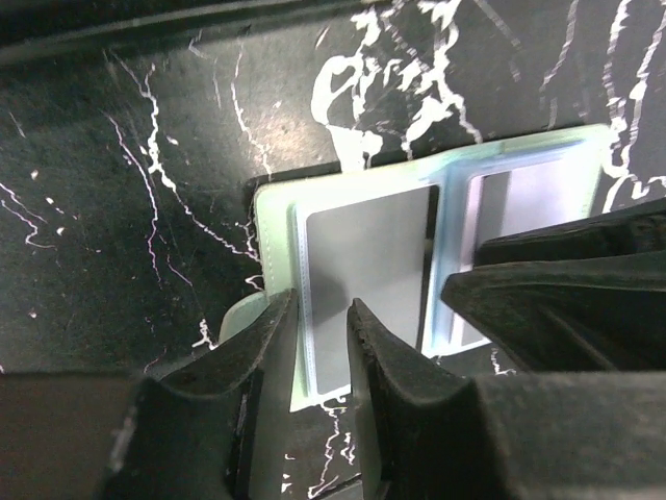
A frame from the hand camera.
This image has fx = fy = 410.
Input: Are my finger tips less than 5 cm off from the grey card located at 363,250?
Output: Yes
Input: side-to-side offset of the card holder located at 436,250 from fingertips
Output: Right: 4.6 cm
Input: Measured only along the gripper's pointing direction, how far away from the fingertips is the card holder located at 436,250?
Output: Approx. 2.5 cm
